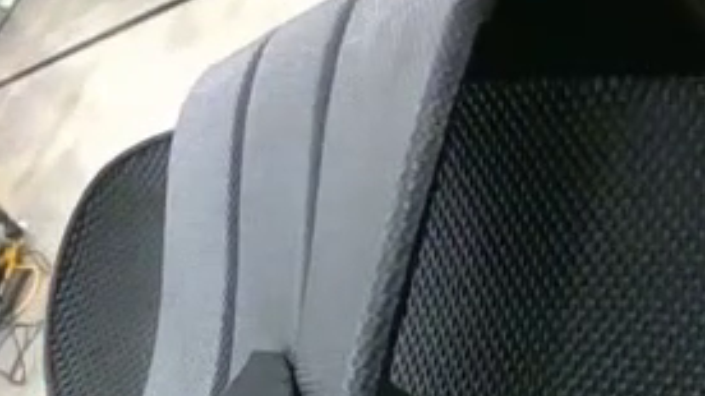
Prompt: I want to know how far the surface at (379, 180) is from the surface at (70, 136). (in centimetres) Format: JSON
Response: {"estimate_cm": 373.8}

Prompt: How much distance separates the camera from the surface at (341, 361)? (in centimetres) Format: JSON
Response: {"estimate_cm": 8.8}

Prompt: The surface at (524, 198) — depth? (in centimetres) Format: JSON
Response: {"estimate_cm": 14.2}

